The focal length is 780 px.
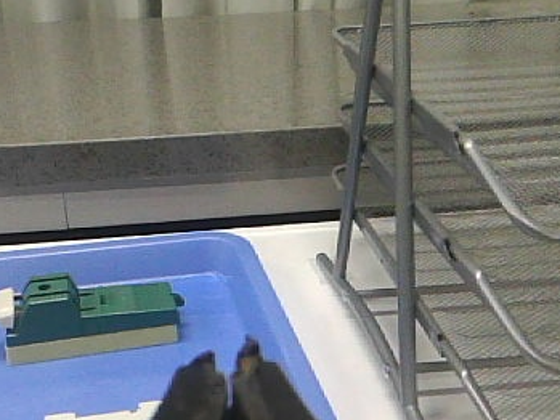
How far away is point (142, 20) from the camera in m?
1.208

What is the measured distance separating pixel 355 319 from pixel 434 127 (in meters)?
0.213

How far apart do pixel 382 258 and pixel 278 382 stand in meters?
0.420

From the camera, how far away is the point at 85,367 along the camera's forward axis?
0.527 meters

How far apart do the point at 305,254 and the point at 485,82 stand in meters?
0.211

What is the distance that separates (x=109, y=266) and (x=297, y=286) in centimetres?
15.4

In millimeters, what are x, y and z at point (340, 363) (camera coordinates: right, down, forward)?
(42, 105, 541)

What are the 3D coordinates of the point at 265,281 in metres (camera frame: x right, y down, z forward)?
(-0.011, 0.053, 0.584)

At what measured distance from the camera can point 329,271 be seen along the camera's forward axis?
25.31 inches

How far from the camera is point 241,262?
615 millimetres

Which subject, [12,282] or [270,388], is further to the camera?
[12,282]

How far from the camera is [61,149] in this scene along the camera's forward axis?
0.680 meters

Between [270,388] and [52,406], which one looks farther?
[52,406]

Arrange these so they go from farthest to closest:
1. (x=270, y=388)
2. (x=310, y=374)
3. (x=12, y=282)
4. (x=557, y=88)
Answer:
(x=12, y=282) → (x=557, y=88) → (x=310, y=374) → (x=270, y=388)

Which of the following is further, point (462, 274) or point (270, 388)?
point (462, 274)

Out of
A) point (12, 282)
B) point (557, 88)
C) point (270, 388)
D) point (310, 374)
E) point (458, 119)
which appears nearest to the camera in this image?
point (270, 388)

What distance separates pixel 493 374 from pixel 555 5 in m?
0.814

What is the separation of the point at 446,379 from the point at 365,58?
0.215m

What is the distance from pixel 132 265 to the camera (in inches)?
25.08

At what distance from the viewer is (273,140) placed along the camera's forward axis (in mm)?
711

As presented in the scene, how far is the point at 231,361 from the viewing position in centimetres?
53.5

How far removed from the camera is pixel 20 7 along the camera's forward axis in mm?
1200

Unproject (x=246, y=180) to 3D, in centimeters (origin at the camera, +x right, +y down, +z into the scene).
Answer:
(-3.1, -2.7, 72.7)
